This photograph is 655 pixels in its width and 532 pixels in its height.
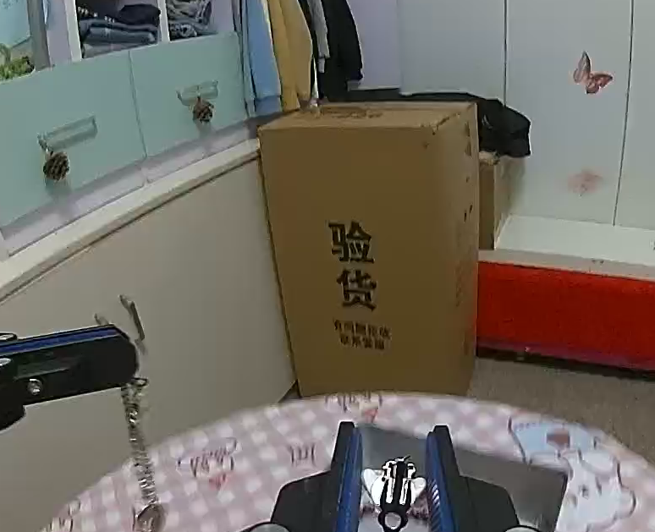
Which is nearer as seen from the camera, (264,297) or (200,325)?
(200,325)

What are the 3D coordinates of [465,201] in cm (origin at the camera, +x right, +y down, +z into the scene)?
(31.9, -15.4, 119.5)

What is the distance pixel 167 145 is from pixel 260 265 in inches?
14.78

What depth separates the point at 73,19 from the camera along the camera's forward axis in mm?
829

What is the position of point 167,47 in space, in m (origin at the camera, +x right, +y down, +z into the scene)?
(-0.356, -0.478, 1.040)

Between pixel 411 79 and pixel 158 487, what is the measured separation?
155.2 cm

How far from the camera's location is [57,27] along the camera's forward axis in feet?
2.706

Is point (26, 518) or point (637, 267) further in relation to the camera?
point (637, 267)

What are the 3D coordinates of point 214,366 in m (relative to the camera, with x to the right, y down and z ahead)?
(-0.262, 0.226, 1.169)

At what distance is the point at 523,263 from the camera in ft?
4.669

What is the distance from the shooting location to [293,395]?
1.498 metres

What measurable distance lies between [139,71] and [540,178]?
1.251 m

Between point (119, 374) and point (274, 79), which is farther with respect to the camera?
point (274, 79)

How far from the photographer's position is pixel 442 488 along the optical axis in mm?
92

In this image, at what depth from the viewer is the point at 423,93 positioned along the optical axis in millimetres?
1606

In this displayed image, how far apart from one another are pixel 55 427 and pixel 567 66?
1615mm

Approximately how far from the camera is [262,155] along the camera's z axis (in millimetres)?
1188

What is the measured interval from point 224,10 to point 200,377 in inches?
35.32

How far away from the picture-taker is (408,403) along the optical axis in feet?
1.477

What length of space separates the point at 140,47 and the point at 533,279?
3.789ft

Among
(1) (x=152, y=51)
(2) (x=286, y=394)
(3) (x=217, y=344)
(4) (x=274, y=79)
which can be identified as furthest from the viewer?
(2) (x=286, y=394)

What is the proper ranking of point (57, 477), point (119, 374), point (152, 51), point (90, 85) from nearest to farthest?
1. point (119, 374)
2. point (57, 477)
3. point (90, 85)
4. point (152, 51)

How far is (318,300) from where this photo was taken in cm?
130.4
